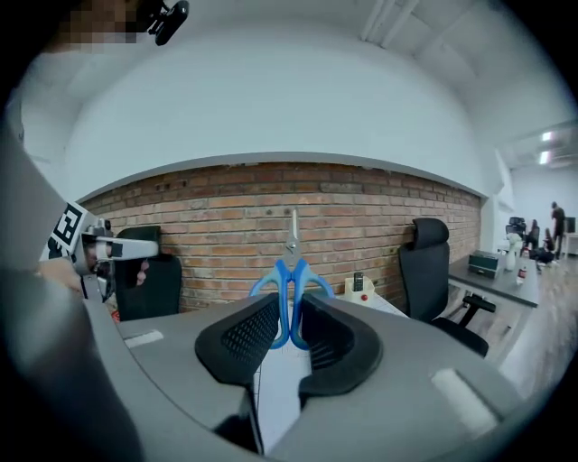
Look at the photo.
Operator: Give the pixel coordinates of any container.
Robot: column 362, row 294
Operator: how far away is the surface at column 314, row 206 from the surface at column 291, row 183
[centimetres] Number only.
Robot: 15.5
